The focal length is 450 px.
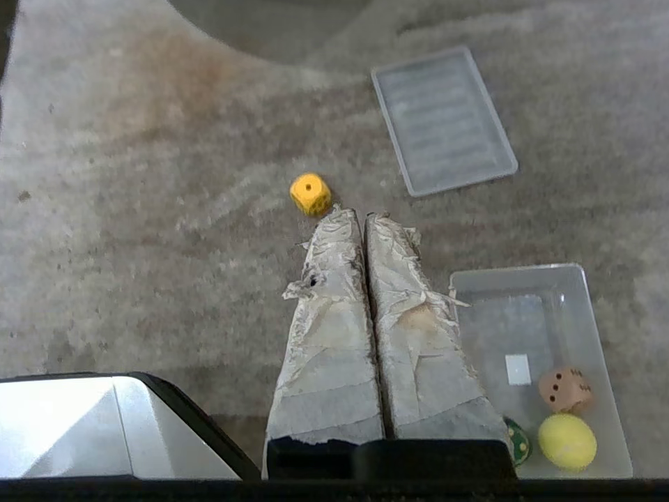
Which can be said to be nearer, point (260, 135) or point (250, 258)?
point (250, 258)

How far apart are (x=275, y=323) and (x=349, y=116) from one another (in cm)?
39.7

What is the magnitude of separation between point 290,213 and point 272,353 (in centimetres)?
23.5

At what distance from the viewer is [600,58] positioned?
81.9 centimetres

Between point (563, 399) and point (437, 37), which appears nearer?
point (563, 399)

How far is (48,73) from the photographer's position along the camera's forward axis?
0.905m

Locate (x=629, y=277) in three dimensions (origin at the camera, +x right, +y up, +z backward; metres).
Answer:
(0.445, -0.041, -0.683)

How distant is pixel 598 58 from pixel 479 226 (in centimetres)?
40.5

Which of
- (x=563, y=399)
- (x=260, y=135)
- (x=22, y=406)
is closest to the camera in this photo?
(x=22, y=406)

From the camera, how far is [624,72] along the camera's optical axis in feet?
2.646

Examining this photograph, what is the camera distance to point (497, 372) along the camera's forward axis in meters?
0.649

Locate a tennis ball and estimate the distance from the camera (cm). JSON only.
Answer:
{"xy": [567, 441], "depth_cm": 56.3}

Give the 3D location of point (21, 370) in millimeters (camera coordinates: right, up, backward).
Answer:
(-507, -193, -699)

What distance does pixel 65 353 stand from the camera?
706mm

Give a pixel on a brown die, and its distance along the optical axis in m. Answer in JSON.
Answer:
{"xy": [564, 390], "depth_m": 0.583}

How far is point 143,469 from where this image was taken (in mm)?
405

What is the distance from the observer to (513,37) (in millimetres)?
848

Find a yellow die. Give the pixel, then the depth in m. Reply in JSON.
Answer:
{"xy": [311, 193], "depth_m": 0.711}

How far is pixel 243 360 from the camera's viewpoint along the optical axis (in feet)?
2.237

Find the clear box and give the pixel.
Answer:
(571,278)

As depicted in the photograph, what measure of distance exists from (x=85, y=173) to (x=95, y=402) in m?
0.540
